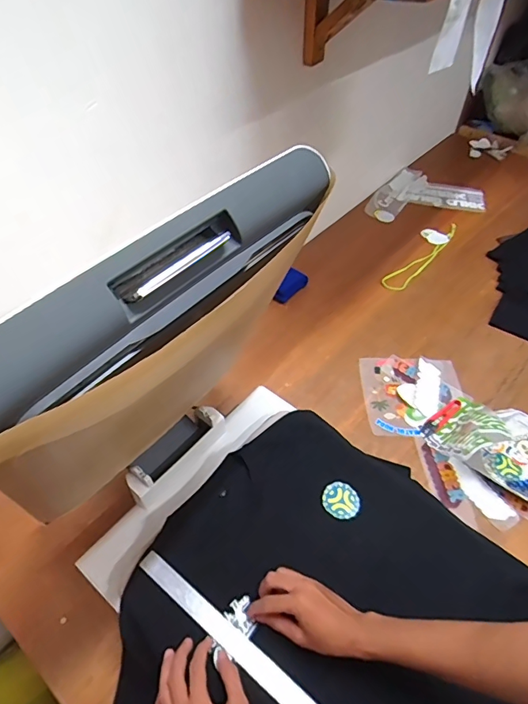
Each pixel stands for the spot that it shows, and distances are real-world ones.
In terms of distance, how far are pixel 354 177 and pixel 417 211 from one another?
0.757 feet

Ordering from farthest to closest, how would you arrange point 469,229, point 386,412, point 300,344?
1. point 469,229
2. point 300,344
3. point 386,412

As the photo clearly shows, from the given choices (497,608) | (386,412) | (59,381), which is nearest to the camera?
(59,381)

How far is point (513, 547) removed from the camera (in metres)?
0.765

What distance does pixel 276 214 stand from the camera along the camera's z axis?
1.437 feet

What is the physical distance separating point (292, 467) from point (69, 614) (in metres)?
0.399

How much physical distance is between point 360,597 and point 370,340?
1.890ft

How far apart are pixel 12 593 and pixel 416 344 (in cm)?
90.8

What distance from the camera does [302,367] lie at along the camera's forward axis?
3.321 feet

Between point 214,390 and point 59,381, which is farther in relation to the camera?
point 214,390

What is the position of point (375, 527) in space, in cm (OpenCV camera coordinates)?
(16.4, 25.9, 66.5)

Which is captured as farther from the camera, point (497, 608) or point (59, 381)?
point (497, 608)

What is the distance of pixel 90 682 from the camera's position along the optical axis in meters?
0.619

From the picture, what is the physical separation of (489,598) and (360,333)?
0.600 meters

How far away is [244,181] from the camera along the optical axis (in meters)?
0.401

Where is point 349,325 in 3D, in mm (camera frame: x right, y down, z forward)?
(207, -65, 1083)

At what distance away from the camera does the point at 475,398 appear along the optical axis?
38.12 inches

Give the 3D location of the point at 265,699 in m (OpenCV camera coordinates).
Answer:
(0.002, 0.417, 0.539)

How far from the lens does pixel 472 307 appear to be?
1.104 metres

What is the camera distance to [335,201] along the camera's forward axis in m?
1.434

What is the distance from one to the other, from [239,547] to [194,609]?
0.100 metres

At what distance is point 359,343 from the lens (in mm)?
1056

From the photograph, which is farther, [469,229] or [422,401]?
[469,229]
